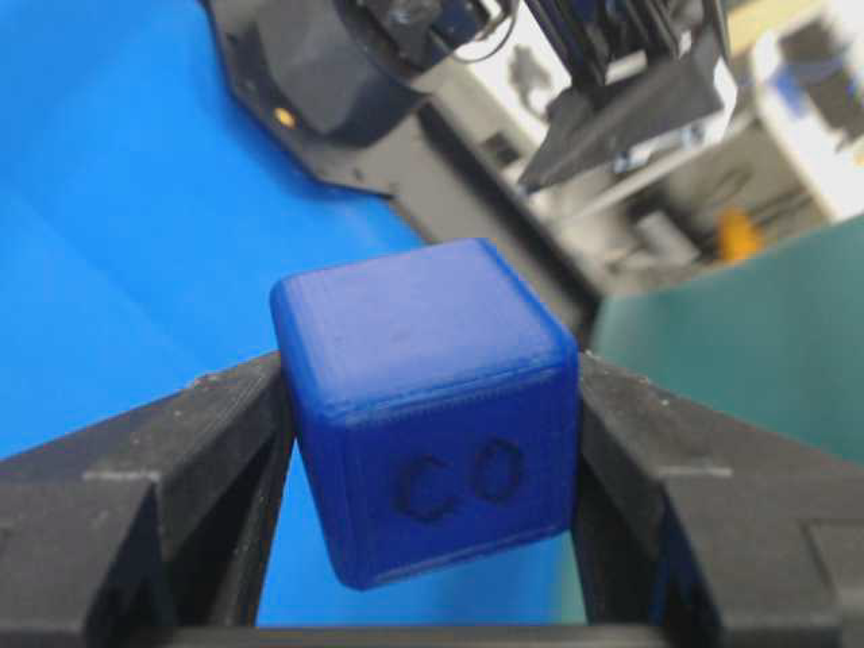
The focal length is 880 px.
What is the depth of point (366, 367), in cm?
12.4
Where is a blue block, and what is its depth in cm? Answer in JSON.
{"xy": [429, 370], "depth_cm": 12.2}
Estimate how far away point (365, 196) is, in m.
0.668
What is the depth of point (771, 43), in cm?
200.3
